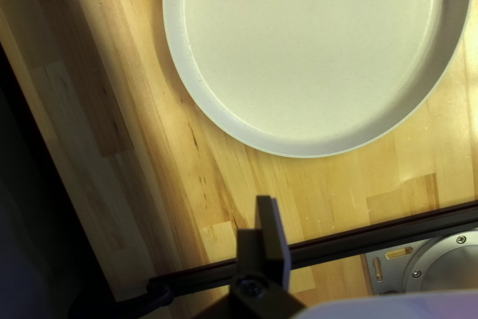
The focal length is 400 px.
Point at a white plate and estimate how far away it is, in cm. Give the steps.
Pixel: (315, 68)
Endpoints: (181, 78), (440, 78)
Apparent span = 440 - 181 = 259 px
Actual span ≈ 22.4 cm
Distance = focal length · actual span / apparent span = 400 · 22.4 / 259 = 34.6 cm
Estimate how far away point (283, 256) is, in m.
0.109
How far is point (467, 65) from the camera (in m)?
0.357
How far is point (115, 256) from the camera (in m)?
0.439
